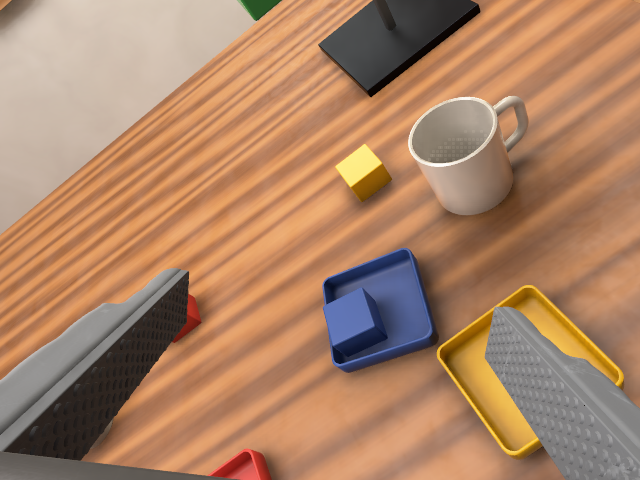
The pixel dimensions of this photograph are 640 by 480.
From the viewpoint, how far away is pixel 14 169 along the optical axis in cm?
232.5

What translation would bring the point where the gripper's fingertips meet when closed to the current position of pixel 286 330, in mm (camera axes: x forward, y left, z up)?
(373, 48, -77)

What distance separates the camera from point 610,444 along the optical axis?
0.383 feet

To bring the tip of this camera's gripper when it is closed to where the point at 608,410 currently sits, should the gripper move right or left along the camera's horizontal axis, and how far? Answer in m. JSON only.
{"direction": "right", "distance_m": 0.068}

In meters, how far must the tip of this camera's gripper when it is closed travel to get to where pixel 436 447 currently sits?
0.288

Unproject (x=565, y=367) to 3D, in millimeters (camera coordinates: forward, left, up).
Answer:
(149, -76, -39)

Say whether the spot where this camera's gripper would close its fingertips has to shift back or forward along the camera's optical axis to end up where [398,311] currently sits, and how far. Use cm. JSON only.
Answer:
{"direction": "forward", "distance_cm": 30.9}

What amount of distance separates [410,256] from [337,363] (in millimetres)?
136

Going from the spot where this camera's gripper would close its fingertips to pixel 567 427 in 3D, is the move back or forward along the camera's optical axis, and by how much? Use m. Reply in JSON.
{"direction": "back", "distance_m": 0.070}

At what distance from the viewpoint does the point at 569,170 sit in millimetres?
505

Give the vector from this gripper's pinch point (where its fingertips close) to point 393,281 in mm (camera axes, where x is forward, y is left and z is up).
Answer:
(331, -74, -15)

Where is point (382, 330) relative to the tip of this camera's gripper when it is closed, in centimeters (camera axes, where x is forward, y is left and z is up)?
(28.9, -5.6, -6.1)

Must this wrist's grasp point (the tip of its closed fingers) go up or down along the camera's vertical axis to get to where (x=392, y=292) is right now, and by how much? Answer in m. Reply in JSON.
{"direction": "down", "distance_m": 0.026}

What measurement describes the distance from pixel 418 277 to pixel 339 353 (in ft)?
0.384

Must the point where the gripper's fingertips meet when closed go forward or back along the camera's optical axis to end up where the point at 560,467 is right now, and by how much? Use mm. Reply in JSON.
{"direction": "back", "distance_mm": 68}

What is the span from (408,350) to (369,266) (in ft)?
0.357

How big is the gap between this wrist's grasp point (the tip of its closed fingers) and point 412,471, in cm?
29.4

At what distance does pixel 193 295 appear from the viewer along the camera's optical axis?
694 millimetres

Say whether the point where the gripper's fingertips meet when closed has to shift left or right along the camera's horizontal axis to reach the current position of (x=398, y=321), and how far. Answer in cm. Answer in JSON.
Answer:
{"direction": "right", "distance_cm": 7.5}

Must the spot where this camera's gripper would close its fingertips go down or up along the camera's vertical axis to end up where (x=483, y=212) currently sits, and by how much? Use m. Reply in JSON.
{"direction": "up", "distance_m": 0.062}
